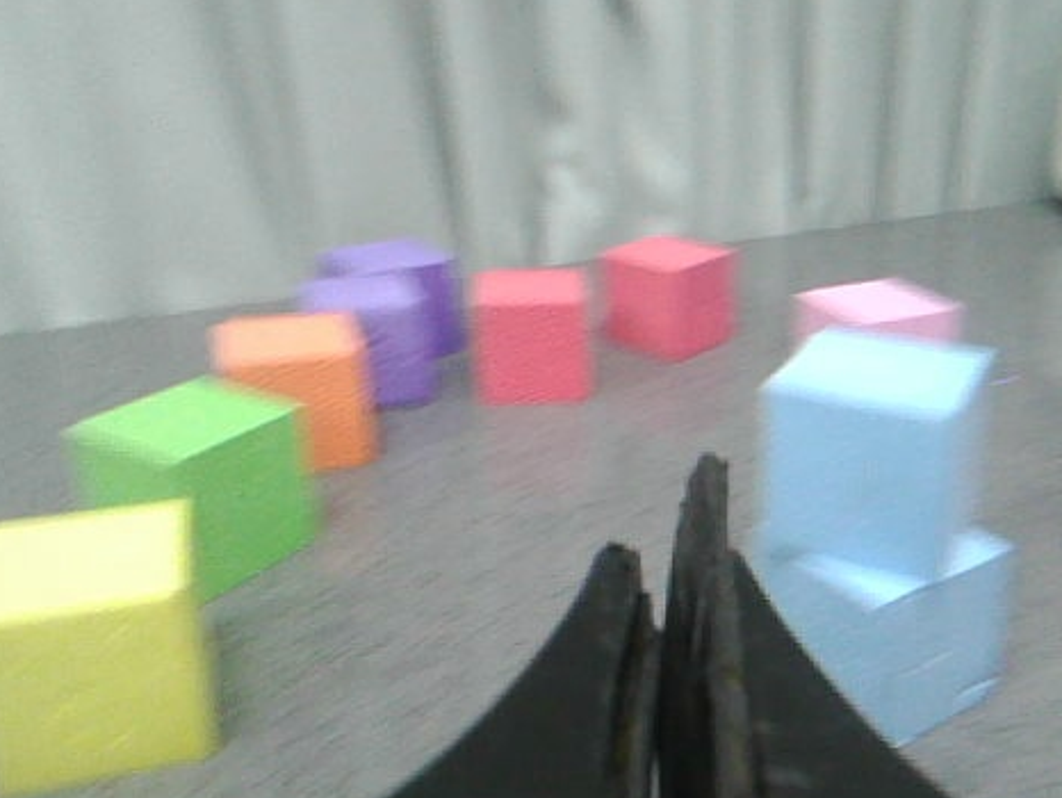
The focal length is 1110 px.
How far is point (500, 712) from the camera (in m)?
0.085
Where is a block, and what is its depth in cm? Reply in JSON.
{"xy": [83, 657], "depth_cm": 32.6}
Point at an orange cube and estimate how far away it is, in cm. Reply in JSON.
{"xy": [306, 356], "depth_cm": 51.7}
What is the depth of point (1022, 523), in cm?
51.0
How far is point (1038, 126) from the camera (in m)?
1.124
